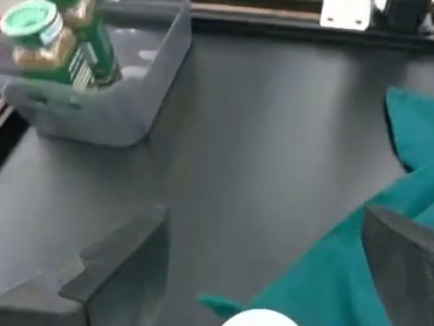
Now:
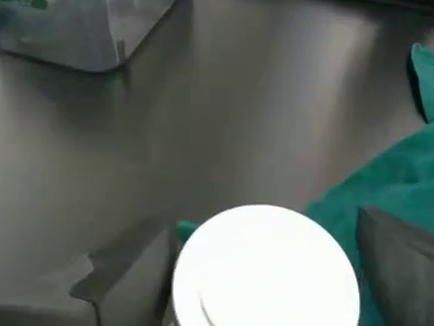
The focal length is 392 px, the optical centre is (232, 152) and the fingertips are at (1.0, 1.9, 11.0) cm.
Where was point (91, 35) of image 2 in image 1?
[116, 124]
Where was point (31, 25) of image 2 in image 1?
[67, 119]
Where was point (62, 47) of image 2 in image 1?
[93, 132]
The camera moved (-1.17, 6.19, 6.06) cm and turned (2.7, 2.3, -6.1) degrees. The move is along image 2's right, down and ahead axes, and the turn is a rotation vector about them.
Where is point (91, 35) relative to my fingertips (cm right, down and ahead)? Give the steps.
In image 1: (116, 124)
Lens distortion: small
Without the rotation = (116, 124) rotated by (-2.7, -2.3, 6.1) degrees = (102, 129)
Parallax in y = 129 - 35 = 94 px
Pixels from centre = 129 - 152 = -23 px
Depth = (focal length × move down - pixels from centre × move ahead) / parallax = (392 × 6.19 - (-23) × 6.06) / 94 = (2426.48 - (-139.38)) / 94 = 2565.86 / 94 = 27.3 cm
Right of the camera = (x - centre x) × depth / focal length = (91 - 232) × 27.3 / 392 = -9.8 cm
Down from the camera = (y - centre y) × depth / focal length = (35 - 152) × 27.3 / 392 = -8.1 cm
Offset = (right, down, depth) - fingertips = (-9.8, -8.1, 27.3) - (1.0, 1.9, 11.0) = (-10.8, -10.0, 16.3) cm
Between the fingers? no
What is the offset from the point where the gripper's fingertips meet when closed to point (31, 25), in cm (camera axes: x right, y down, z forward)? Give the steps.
In image 1: (67, 119)
Lens distortion: small
Without the rotation = (67, 119) rotated by (-2.7, -2.3, 6.1) degrees = (52, 119)
Parallax in y = 119 - 25 = 94 px
Pixels from centre = 119 - 152 = -33 px
Depth = (focal length × move down - pixels from centre × move ahead) / parallax = (392 × 6.19 - (-33) × 6.06) / 94 = (2426.48 - (-199.98)) / 94 = 2626.46 / 94 = 27.9 cm
Right of the camera = (x - centre x) × depth / focal length = (31 - 232) × 27.9 / 392 = -14.3 cm
Down from the camera = (y - centre y) × depth / focal length = (25 - 152) × 27.9 / 392 = -9.0 cm
Offset = (right, down, depth) - fingertips = (-14.3, -9.0, 27.9) - (1.0, 1.9, 11.0) = (-15.3, -10.9, 16.9) cm
Between the fingers? no
